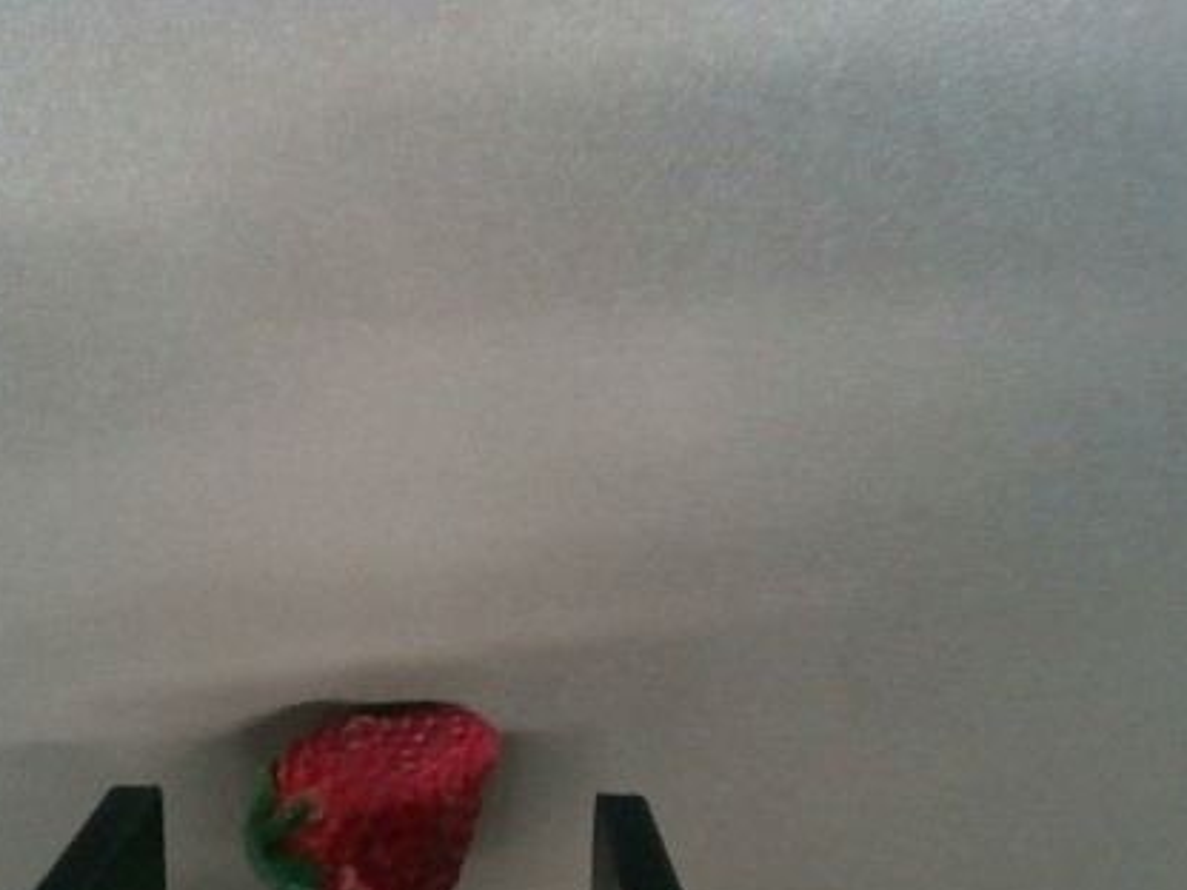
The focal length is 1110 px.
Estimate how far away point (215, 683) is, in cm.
16.7
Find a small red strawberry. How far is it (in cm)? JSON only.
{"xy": [363, 817], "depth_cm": 15.0}
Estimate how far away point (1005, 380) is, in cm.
16.3
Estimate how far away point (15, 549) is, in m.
0.159
